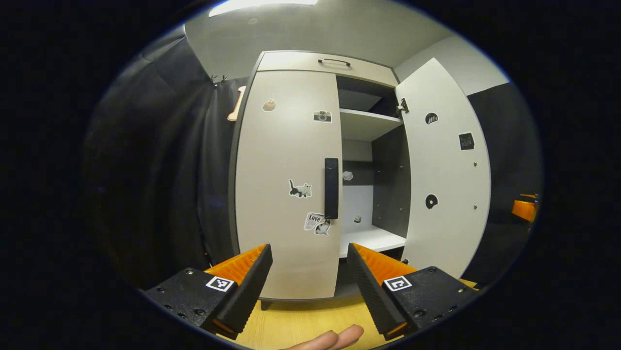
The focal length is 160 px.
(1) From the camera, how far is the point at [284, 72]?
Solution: 36.8 centimeters
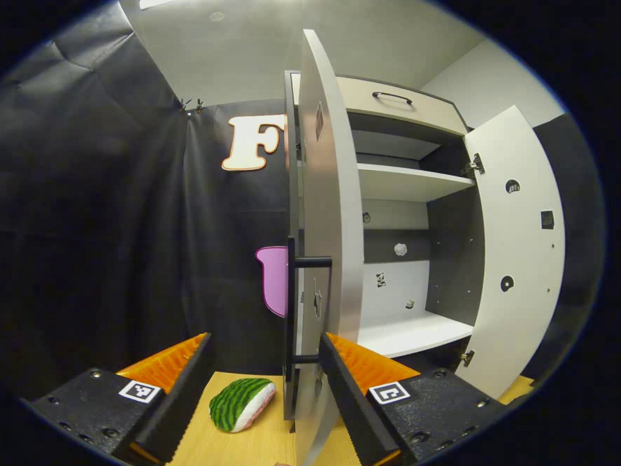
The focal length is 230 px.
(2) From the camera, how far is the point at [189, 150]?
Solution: 76.8 centimeters
